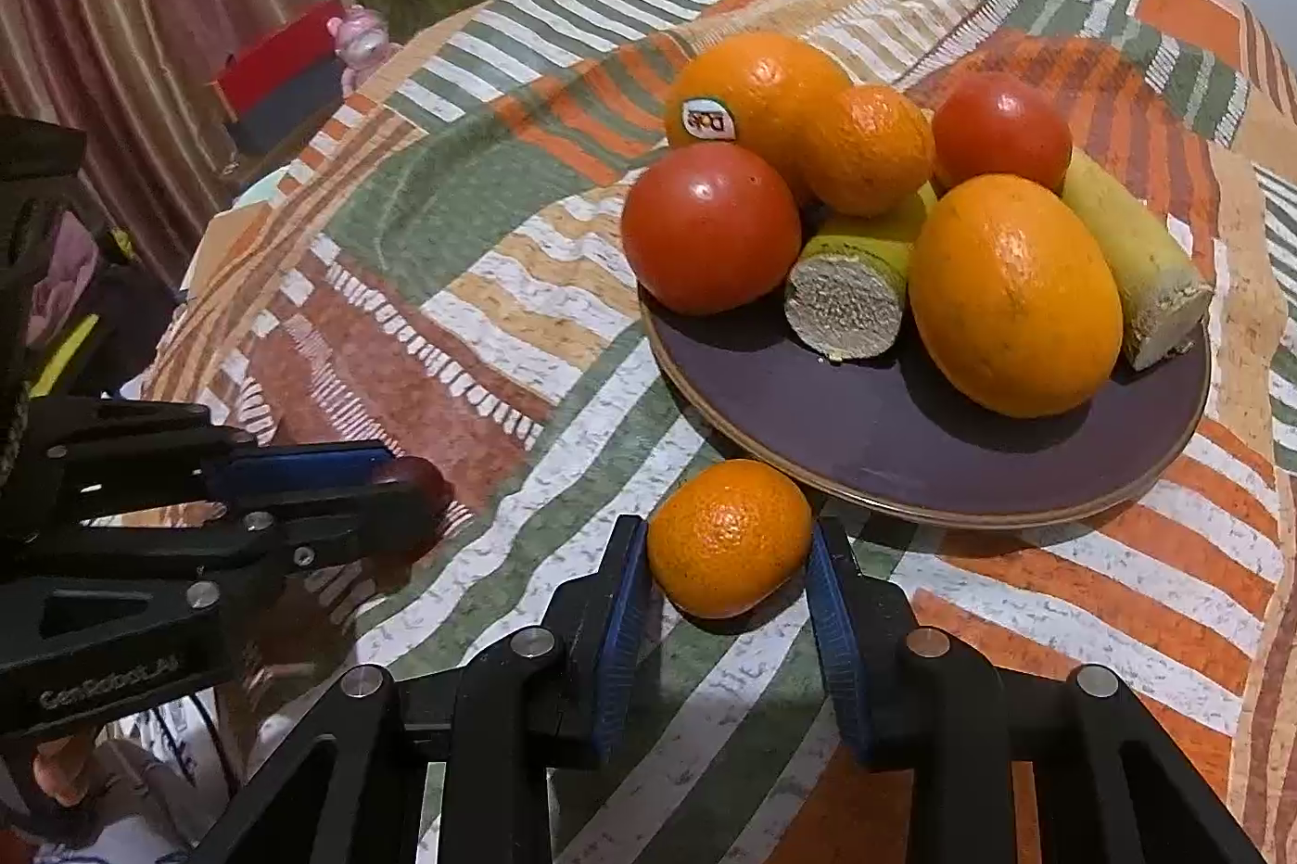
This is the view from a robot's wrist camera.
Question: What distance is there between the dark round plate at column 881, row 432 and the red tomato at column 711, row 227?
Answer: 2.7 inches

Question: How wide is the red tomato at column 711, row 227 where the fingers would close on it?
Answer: 1.8 inches

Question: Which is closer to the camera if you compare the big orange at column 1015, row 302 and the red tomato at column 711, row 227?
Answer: The big orange

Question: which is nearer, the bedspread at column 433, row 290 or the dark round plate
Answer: The dark round plate

